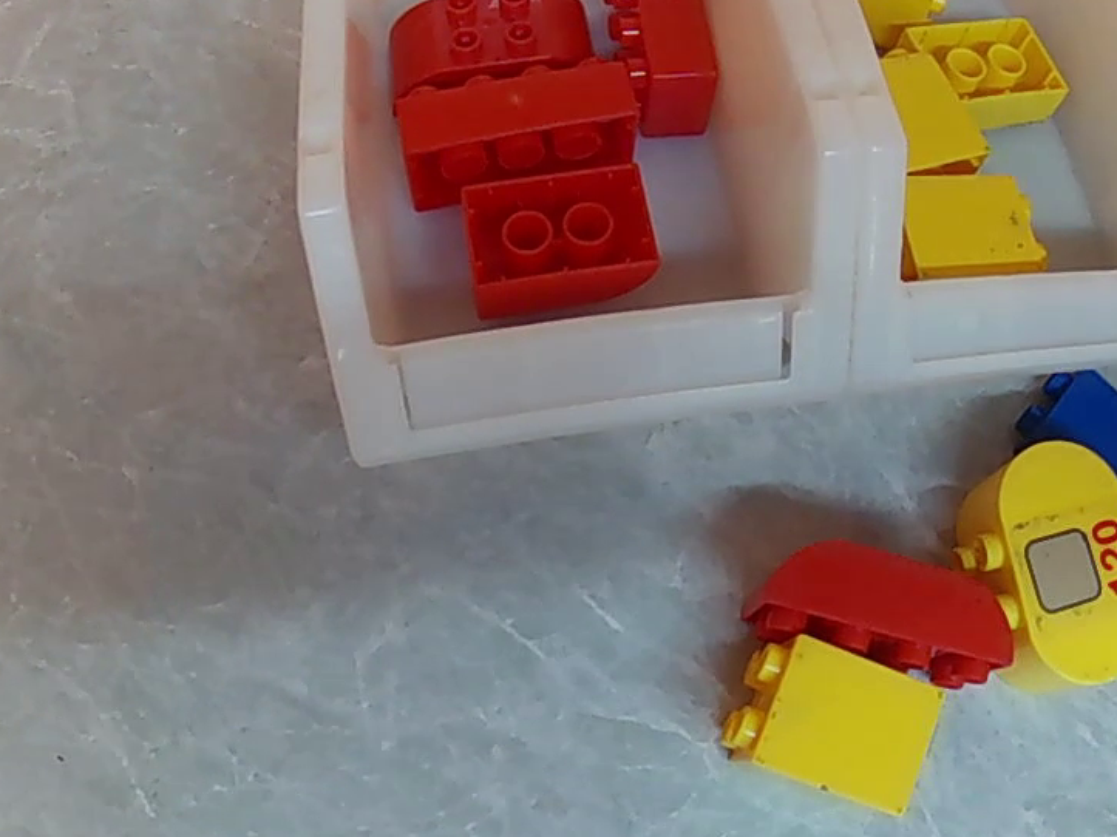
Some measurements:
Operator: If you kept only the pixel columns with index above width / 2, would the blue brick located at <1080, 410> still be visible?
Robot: yes
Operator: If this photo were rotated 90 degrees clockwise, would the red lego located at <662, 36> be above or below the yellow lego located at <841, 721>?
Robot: above
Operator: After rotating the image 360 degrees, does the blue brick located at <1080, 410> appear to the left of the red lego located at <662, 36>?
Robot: no
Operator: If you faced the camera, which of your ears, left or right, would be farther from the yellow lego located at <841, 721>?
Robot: right
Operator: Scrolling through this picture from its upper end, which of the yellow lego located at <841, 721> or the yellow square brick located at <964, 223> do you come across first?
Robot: the yellow square brick
